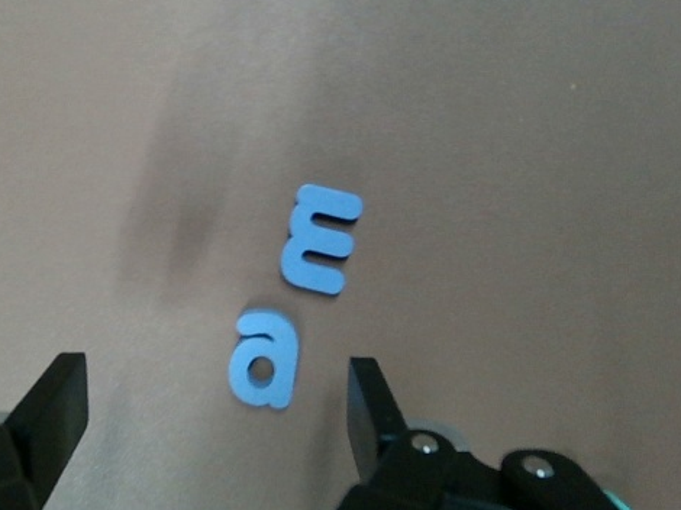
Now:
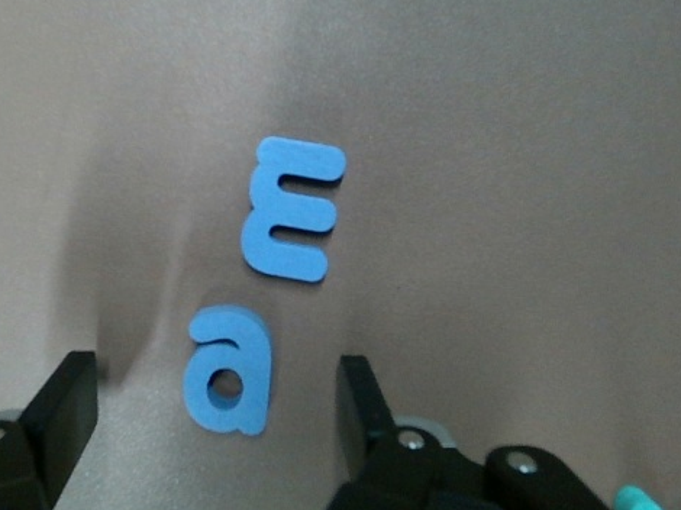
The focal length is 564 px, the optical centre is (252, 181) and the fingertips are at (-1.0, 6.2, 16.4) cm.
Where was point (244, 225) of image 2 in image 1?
[283, 248]
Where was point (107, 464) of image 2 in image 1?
[162, 428]
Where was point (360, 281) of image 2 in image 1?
[367, 296]
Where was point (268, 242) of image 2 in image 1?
[301, 262]
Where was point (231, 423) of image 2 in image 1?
[263, 399]
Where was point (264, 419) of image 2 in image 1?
[289, 397]
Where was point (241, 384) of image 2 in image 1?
[273, 369]
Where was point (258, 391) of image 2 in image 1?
[286, 375]
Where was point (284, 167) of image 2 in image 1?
[316, 207]
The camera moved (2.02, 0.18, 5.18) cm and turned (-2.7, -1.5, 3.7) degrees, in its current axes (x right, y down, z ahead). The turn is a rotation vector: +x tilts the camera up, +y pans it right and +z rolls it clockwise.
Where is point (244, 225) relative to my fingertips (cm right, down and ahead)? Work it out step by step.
In image 1: (283, 248)
Lens distortion: small
Without the rotation = (283, 248) rotated by (2.7, 1.5, -3.7) degrees = (301, 219)
Disparity in x = 301 − 244 = 57 px
Pixels from centre = 301 − 252 = 49 px
Depth = (focal length × move right − pixels from centre × move ahead) / disparity = (564 × 2.02 − 49 × 5.18) / 57 = (1139.28 − 253.82) / 57 = 885.46 / 57 = 15.5 cm
Right of the camera = (x − centre x) × depth / focal length = (244 − 252) × 15.5 / 564 = -0.2 cm
Down from the camera = (y − centre y) × depth / focal length = (225 − 181) × 15.5 / 564 = 1.2 cm
From the fingertips = (right, down, depth) − fingertips = (-0.2, 1.2, 15.5) − (-1.0, 6.2, 16.4) = (0.8, -5.0, -0.9) cm
Between the fingers? no
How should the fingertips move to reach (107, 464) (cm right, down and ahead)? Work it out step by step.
In image 1: (162, 428)
Lens distortion: small
Without the rotation = (162, 428) rotated by (2.7, 1.5, -3.7) degrees = (194, 401)
Disparity in x = 194 − 107 = 87 px
Pixels from centre = 194 − 252 = -58 px
Depth = (focal length × move right − pixels from centre × move ahead) / disparity = (564 × 2.02 − (-58) × 5.18) / 87 = (1139.28 − (-300.44)) / 87 = 1439.72 / 87 = 16.5 cm
Right of the camera = (x − centre x) × depth / focal length = (107 − 252) × 16.5 / 564 = -4.2 cm
Down from the camera = (y − centre y) × depth / focal length = (464 − 181) × 16.5 / 564 = 8.3 cm
From the fingertips = (right, down, depth) − fingertips = (-4.2, 8.3, 16.5) − (-1.0, 6.2, 16.4) = (-3.2, 2.1, 0.1) cm
Between the fingers? no
